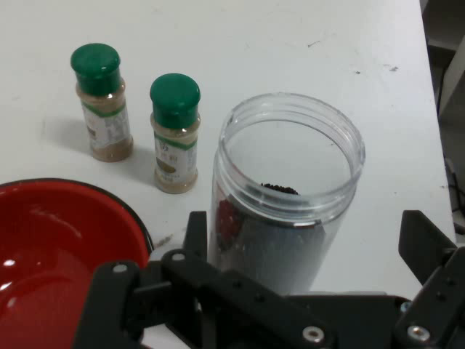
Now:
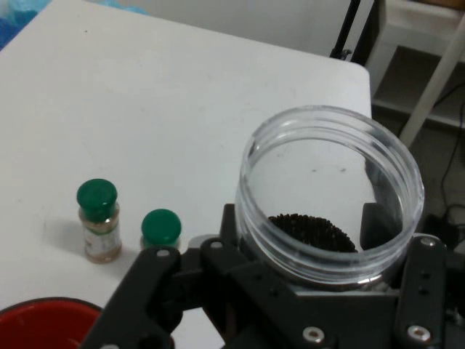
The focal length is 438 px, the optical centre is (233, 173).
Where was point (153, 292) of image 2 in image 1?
on the gripper
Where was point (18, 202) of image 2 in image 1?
[14, 99]
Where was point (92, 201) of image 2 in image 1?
[89, 65]
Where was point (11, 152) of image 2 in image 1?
[8, 51]
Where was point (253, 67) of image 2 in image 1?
out of view
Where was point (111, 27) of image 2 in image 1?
out of view
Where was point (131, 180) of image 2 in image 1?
[143, 79]
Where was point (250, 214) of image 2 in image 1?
moved
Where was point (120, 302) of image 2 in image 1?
on the gripper
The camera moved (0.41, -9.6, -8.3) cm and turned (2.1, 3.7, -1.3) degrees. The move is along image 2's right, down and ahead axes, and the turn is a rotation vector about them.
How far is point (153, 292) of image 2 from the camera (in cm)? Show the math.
In image 1: it moves with the camera, so can't triangulate
Depth by eye: about 11.8 cm
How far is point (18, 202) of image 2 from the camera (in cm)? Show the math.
In image 1: (14, 99)
Lens distortion: small
Corrected for the turn = (14, 99) rotated by (-2.1, -3.7, 1.3) degrees = (-20, 108)
Disparity in y = 108 - 202 = -94 px
Pixels from centre = 108 - 173 = -65 px
Depth = (focal length * move down - pixels from centre * move ahead) / disparity = (438 * (-9.6) - (-65) * (-8.3)) / (-94) = (-4204.8 - 539.5) / (-94) = -4744.3 / (-94) = 50.5 cm
